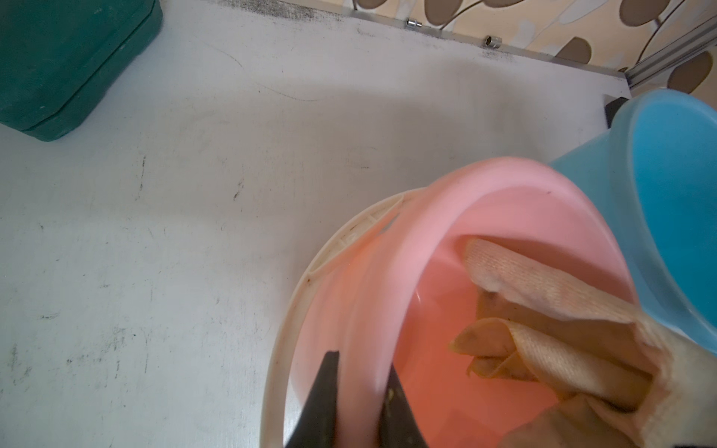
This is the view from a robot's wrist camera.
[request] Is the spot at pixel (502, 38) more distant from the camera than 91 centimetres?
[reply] no
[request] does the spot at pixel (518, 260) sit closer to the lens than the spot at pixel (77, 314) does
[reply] yes
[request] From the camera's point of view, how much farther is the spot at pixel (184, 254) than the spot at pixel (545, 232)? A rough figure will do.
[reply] around 11 centimetres
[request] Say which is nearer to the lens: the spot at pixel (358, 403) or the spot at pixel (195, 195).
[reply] the spot at pixel (358, 403)
